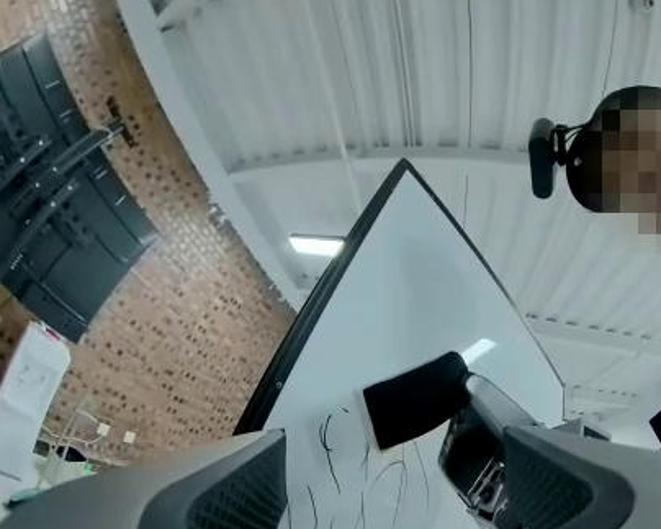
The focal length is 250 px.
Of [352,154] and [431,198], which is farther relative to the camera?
[352,154]

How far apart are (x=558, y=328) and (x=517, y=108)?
2.234m

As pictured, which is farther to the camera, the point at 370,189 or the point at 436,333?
the point at 370,189

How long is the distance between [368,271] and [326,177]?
1836mm

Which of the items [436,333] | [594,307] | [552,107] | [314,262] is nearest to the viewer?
[436,333]

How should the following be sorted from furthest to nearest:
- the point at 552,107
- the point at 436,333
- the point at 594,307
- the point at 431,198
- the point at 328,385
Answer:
1. the point at 594,307
2. the point at 552,107
3. the point at 431,198
4. the point at 436,333
5. the point at 328,385

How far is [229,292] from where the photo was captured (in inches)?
100.79

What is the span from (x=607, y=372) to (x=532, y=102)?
12.055 ft

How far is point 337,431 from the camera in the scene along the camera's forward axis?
22.7 centimetres

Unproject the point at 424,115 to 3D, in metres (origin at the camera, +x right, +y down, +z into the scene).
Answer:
(0.530, -0.957, 1.393)

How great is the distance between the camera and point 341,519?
183 mm

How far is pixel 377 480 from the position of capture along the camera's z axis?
0.219 metres

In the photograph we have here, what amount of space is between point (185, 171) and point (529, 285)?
10.472 feet

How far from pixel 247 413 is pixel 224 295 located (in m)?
2.511

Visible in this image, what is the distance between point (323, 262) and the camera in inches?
115.56

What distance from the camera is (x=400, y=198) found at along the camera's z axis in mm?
417

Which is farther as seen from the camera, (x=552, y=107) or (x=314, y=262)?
(x=314, y=262)

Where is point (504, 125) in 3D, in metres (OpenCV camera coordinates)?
(0.957, -0.882, 1.162)

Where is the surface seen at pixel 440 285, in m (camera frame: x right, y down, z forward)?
(0.192, 0.034, 0.402)

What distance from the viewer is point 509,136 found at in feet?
3.889

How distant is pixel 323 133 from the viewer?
1.842 metres

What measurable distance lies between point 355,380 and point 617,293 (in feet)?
8.720

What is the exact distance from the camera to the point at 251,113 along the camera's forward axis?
199.3 cm
